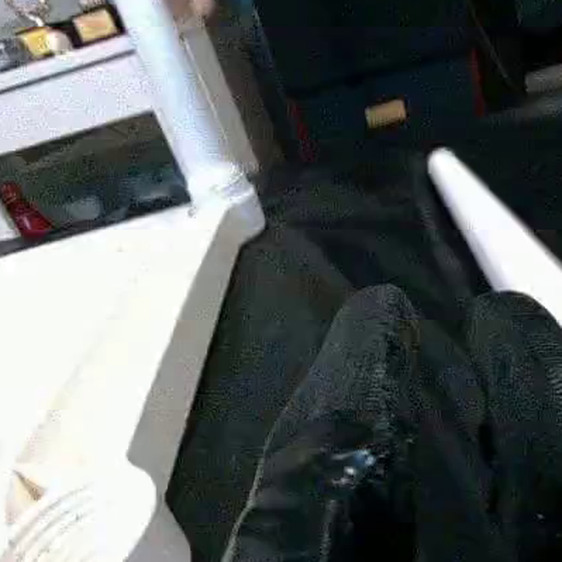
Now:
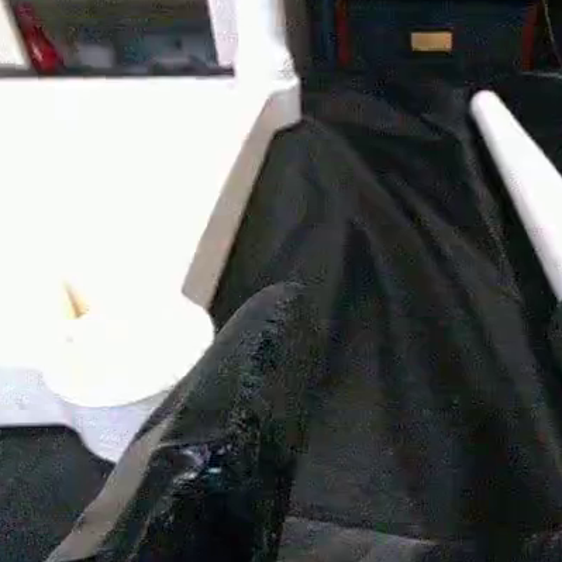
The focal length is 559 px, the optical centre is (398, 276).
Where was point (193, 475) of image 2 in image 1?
on the gripper
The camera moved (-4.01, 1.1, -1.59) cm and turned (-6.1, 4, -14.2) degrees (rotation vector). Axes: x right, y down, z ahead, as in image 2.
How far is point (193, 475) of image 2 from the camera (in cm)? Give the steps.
In image 1: it moves with the camera, so can't triangulate
Depth ≈ 6.2 cm
